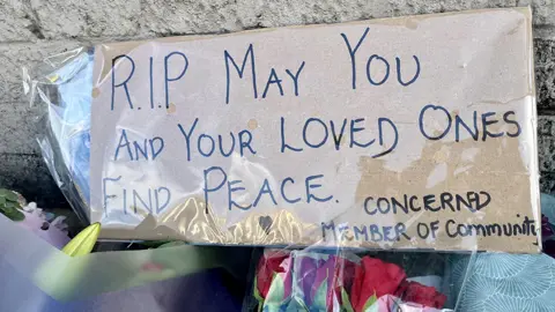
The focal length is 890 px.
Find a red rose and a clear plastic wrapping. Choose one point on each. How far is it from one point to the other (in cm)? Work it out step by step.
Red rose: at (421, 295), depth ≈ 82.3 cm
Clear plastic wrapping: at (303, 133), depth ≈ 88.8 cm
Difference across the image ≈ 18.4 cm
Depth difference = 88.8 - 82.3 = 6.5 cm
Straight-line distance = √(difference across the image² + depth difference²) = √(18.4² + 6.5²) = 19.5 cm
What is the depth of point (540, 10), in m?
0.912
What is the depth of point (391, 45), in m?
0.870
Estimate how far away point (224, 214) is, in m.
0.909
